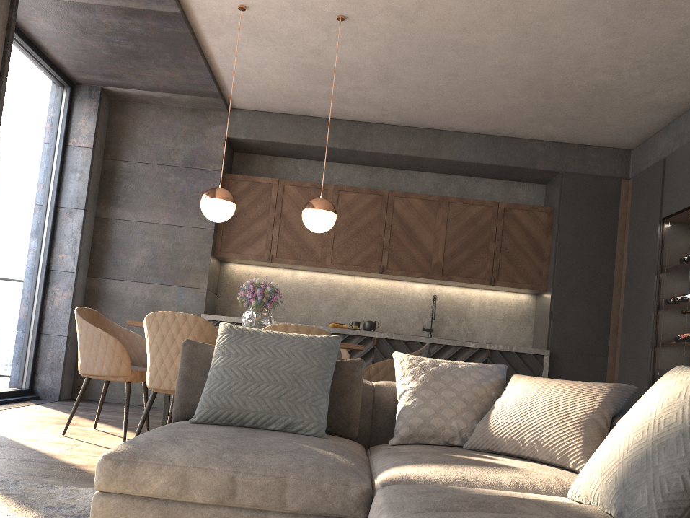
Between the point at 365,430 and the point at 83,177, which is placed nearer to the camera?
the point at 365,430

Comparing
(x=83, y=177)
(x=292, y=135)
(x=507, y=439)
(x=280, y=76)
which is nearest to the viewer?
(x=507, y=439)

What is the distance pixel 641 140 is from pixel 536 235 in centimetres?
131

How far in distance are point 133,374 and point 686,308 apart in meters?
4.23

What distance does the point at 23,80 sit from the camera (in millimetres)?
5428

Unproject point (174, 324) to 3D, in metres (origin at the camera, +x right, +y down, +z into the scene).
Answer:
(-0.93, 0.36, 3.47)

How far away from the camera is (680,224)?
17.6 feet

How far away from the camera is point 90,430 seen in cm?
432

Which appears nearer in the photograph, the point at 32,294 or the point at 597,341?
the point at 32,294

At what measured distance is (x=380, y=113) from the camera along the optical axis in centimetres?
630

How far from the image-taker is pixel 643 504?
1293mm

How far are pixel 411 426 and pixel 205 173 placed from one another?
4.60 metres

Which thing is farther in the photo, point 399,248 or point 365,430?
point 399,248

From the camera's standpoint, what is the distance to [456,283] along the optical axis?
6532 millimetres

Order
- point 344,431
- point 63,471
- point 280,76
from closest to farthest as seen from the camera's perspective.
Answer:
1. point 344,431
2. point 63,471
3. point 280,76

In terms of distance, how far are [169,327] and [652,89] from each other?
420 centimetres

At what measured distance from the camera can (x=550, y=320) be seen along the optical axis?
6.25 meters

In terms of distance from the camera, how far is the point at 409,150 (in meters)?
6.51

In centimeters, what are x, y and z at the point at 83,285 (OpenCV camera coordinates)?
(-256, 26, 624)

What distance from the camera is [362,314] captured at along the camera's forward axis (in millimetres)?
6744

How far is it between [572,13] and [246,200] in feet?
11.6

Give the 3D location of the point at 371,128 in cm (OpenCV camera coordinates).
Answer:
(27, -131, 654)

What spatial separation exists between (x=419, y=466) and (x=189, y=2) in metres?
3.87
